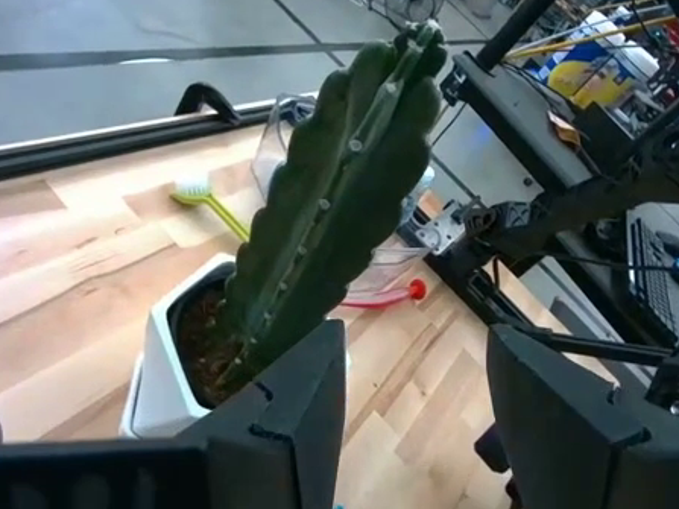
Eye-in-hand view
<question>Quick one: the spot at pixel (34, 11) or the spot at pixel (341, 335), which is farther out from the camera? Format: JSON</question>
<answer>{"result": "spot at pixel (34, 11)"}</answer>
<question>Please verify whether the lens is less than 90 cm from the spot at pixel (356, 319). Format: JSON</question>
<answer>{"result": true}</answer>
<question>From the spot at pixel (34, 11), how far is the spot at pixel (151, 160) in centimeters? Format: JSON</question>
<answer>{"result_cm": 182.0}</answer>
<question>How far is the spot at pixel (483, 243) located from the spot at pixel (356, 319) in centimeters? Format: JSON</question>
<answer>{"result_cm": 22.5}</answer>
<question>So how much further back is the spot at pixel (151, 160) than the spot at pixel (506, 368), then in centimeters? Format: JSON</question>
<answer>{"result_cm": 50.2}</answer>
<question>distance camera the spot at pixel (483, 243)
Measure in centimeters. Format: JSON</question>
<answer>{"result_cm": 68.9}</answer>
